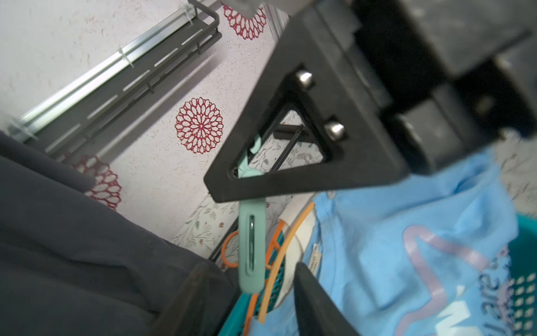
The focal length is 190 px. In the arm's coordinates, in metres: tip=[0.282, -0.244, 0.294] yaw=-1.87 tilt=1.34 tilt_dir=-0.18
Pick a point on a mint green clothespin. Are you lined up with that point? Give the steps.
Mint green clothespin: pixel (251, 242)
Spot straight below the gripper: (255, 272)
Offset right in the image: about 0.008 m (measured in the arm's xy plane; from this camera angle, the point appears left of the landing spot)
Offset up in the image: about 0.004 m
Image right, in the arm's axes = (cos(yaw), sin(yaw)) = (cos(-1.87), sin(-1.87)) = (-0.295, -0.956)
Image up, in the arm's axes = (-sin(yaw), cos(yaw)) = (0.956, -0.295)
Move = offset right * image right + offset up * image up = 0.008 * (-0.295, -0.956) + 0.004 * (0.956, -0.295) = (0.001, -0.009) m
Target = tip + move = (0.282, -0.244) + (0.001, -0.009) = (0.283, -0.253) m
Distance to move = sqrt(0.001^2 + (-0.009)^2) = 0.009 m
Lined up (within 0.02 m)? 0.009 < 0.02, so yes
